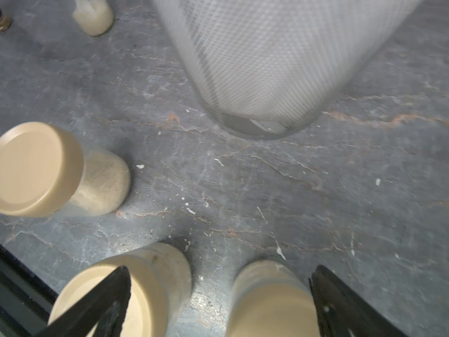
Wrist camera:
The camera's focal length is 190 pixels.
- Sideways adjustment for the jar at (156, 263) (centimetres)? Round it. Answer in JSON. Count right as positive.
- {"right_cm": -6}
- Sideways adjustment for the tan lid at (32, 164) (centimetres)? Round it. Answer in JSON. Use signs: + is right.
- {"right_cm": -17}
- How far is the jar at (156, 263) beyond where the jaws currently end, along the gripper axis (centimetres)? Round it. Answer in JSON.
- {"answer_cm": 6}
- depth from camera for the tan lid at (32, 164)
In centimetres, please. Round it. Answer in JSON.
- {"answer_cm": 17}
